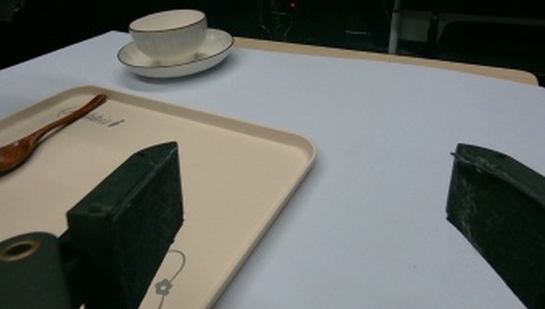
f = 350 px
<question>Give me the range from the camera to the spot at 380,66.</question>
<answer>About 50.2 cm.</answer>
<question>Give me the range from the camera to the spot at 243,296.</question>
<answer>About 22.9 cm.</answer>
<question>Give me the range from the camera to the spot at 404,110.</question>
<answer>About 39.9 cm.</answer>
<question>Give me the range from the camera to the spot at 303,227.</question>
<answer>About 27.2 cm.</answer>
